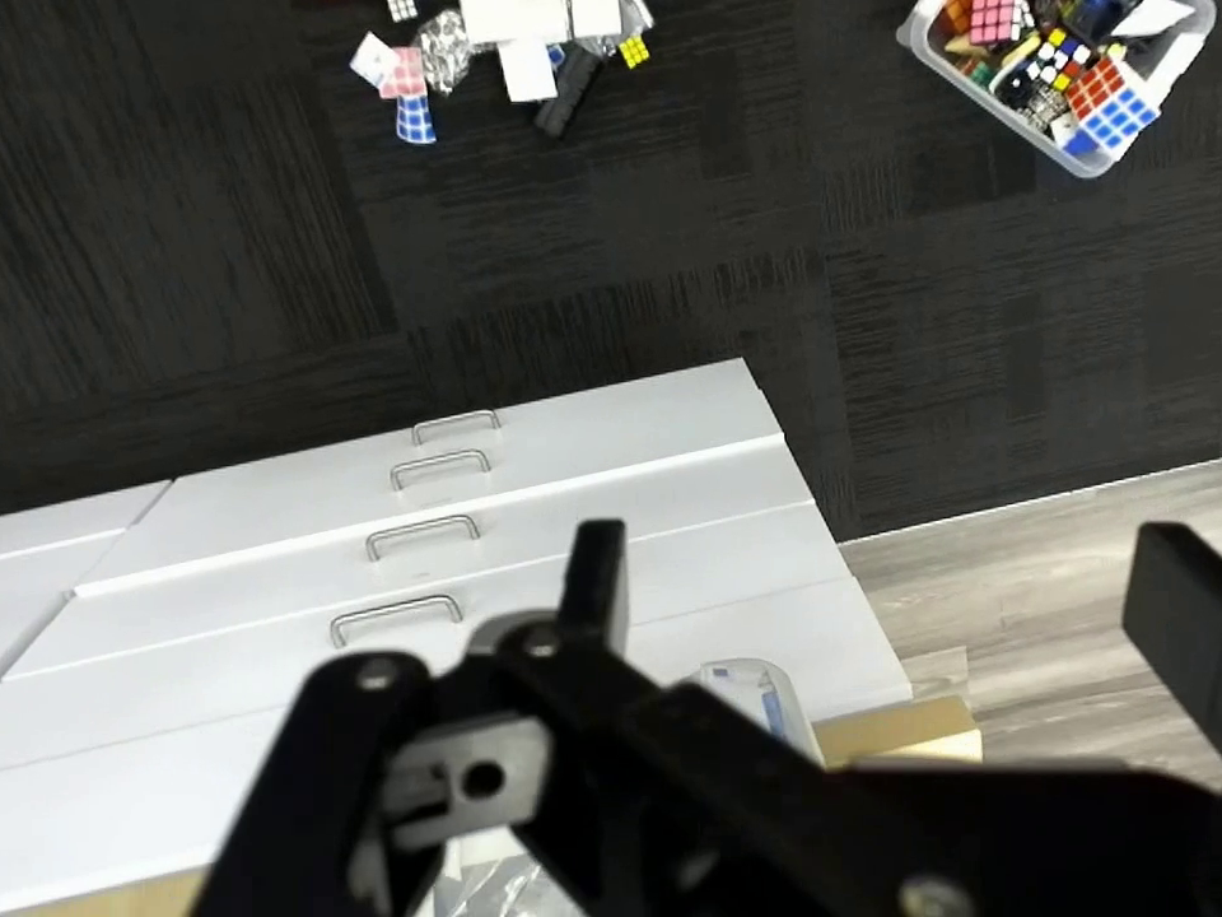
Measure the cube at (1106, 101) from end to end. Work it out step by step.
True size ≈ 11.0 cm
Edges: (1082, 76), (1137, 133)
Apparent size = √((1137 − 1082)² + (133 − 76)²) = 79 px
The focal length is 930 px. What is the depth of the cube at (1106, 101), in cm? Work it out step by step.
Distance = focal length × true size / apparent size = 930 × 11.0 / 79 = 129.5 cm
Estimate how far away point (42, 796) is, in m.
0.705
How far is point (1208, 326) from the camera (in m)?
1.512
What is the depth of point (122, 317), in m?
1.284
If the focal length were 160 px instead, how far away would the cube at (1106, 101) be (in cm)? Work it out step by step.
Distance = focal length × true size / apparent size = 160 × 11.0 / 79 = 22.3 cm
